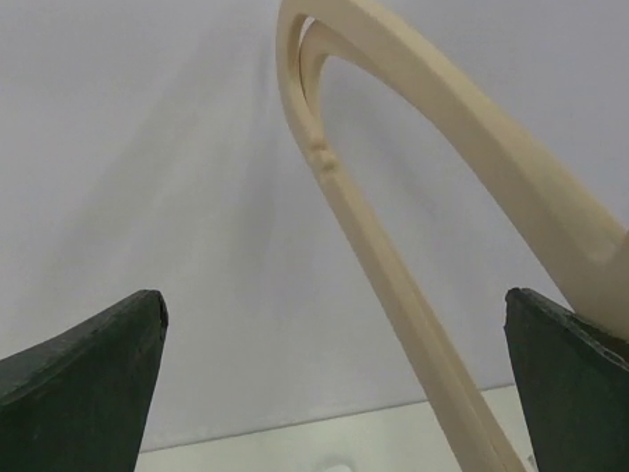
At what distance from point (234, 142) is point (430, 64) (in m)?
0.22

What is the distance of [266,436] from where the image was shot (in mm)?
569

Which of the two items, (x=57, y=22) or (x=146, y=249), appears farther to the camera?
(x=146, y=249)

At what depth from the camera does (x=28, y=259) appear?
0.38 m

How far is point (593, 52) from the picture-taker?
378 millimetres

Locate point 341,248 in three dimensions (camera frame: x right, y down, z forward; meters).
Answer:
(0.020, 0.009, 0.438)

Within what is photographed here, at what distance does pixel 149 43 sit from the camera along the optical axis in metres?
0.30

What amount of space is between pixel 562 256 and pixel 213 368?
1.335 feet

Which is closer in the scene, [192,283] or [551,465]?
[551,465]

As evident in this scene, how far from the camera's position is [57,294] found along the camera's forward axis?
40.3 cm

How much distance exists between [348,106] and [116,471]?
0.931 feet

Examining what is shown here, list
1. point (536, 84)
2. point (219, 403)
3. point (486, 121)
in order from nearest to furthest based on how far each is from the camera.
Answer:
point (486, 121)
point (536, 84)
point (219, 403)

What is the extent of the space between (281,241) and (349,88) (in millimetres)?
118

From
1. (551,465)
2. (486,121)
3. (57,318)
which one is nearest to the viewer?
(551,465)

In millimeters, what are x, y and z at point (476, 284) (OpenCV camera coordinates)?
(142, 42, 520)

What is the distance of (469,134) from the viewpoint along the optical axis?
0.462ft

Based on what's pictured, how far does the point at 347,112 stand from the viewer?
0.37 metres

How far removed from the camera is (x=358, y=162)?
15.58 inches

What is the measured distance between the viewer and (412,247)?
46.7 cm

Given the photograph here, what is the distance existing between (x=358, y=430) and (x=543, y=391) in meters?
0.48

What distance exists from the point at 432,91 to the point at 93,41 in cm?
21.0

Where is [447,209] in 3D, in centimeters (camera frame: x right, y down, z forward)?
(10.0, -2.0, 44.9)

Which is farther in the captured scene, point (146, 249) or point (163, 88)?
point (146, 249)
